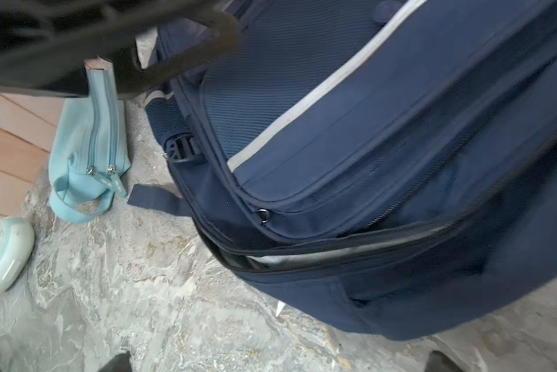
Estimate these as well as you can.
1. Relative to the bag at (88,158), is steering to the right a move away from or toward it?
A: away from
B: toward
A
2. Does a leftward nudge carry the bag at (88,158) away from the centre or toward the centre of the image?
A: away from the centre
B: toward the centre
A
